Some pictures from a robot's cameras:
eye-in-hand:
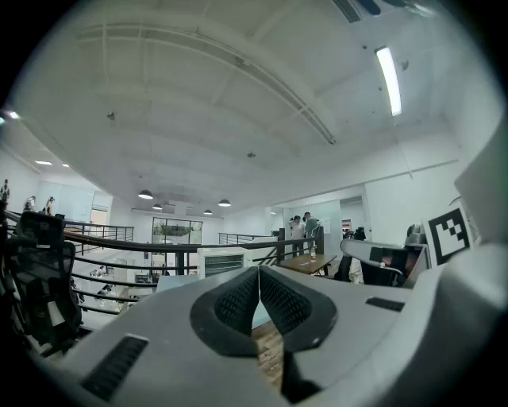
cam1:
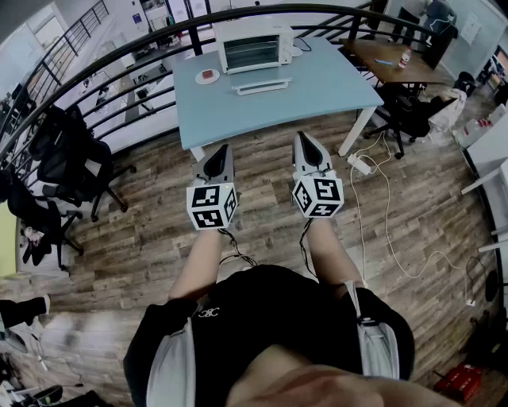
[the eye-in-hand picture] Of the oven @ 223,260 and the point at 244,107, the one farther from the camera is the point at 244,107.
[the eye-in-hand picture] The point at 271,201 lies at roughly 4.1 metres from the camera.
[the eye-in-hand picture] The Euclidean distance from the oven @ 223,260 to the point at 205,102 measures 2.8 metres.
